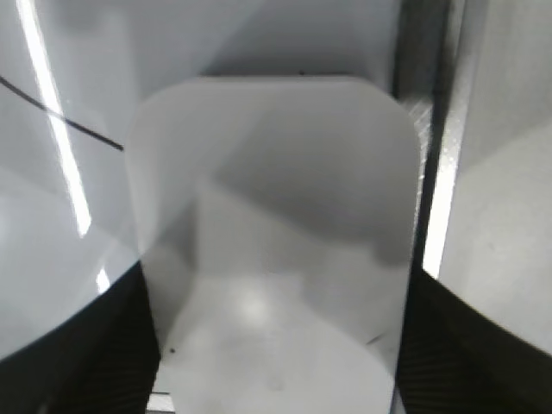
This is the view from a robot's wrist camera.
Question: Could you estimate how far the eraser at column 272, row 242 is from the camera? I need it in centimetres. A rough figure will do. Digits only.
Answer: 9

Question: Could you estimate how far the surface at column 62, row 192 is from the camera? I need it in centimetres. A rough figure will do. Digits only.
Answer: 13

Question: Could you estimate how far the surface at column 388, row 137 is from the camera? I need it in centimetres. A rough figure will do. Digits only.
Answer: 8

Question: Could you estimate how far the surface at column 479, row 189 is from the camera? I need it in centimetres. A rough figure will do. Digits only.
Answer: 12

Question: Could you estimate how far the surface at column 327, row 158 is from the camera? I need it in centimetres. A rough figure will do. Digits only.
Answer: 8

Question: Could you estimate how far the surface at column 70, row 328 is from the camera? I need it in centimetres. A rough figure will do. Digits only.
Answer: 8

